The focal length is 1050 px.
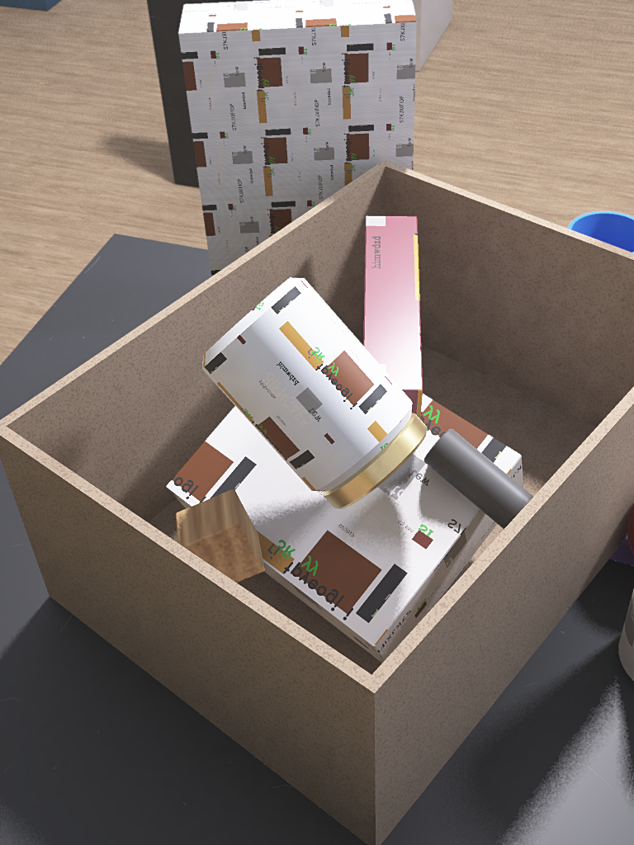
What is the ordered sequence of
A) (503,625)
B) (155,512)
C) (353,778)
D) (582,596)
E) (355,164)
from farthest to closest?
(355,164)
(155,512)
(582,596)
(503,625)
(353,778)

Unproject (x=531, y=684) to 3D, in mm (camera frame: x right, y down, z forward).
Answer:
(142, 173, 694)

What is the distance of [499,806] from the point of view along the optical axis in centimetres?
63.4

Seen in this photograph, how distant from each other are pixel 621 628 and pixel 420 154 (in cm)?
218.1

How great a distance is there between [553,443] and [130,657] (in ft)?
1.228

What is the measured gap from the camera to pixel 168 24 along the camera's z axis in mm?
2373

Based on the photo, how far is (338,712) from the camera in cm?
54.1

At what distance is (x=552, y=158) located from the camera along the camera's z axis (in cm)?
269.2

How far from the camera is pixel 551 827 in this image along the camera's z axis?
0.623 metres

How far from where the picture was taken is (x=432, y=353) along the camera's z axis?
93.8 centimetres

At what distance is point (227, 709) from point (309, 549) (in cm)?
11.4

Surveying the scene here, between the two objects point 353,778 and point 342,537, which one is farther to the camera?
point 342,537

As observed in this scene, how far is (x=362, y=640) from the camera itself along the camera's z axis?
26.40 inches

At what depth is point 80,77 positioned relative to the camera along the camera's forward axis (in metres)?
3.147

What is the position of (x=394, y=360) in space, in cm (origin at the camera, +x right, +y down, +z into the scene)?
(5.2, -4.2, 70.1)

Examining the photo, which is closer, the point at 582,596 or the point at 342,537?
the point at 342,537

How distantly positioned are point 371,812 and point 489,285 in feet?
1.433
